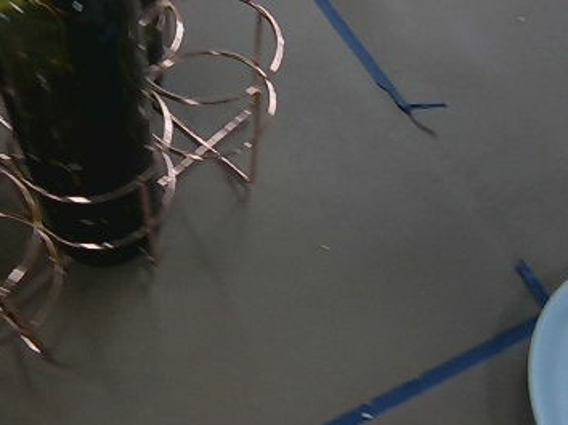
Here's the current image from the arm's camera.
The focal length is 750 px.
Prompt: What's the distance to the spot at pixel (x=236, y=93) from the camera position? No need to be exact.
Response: 0.55 m

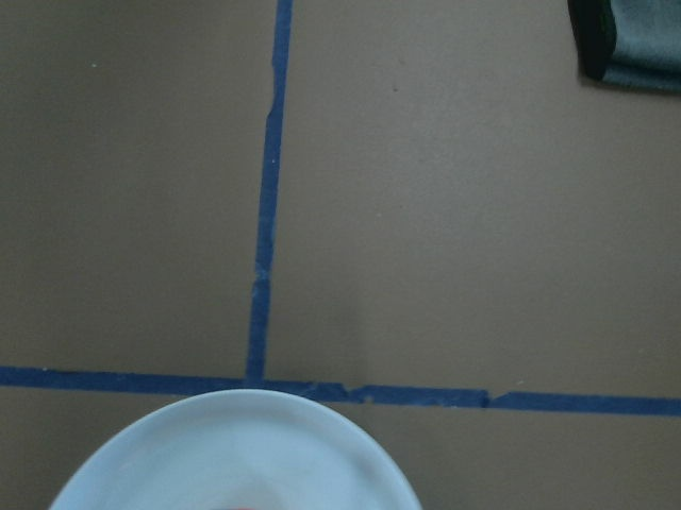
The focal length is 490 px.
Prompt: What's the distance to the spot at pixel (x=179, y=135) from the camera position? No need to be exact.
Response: 0.29 m

